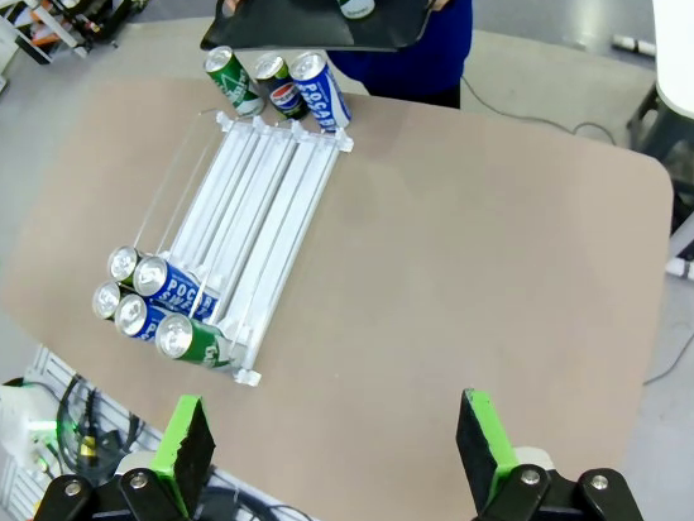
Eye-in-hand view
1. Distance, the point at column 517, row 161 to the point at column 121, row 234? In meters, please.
It's about 0.662 m.
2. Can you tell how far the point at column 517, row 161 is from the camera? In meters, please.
0.592 m.
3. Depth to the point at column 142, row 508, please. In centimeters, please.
I'd estimate 8.3 cm.
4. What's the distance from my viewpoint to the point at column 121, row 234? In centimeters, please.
Estimated at 75.3 cm.
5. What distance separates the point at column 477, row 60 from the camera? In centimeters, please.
Maybe 174.6 cm.
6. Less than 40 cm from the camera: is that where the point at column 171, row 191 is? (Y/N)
N
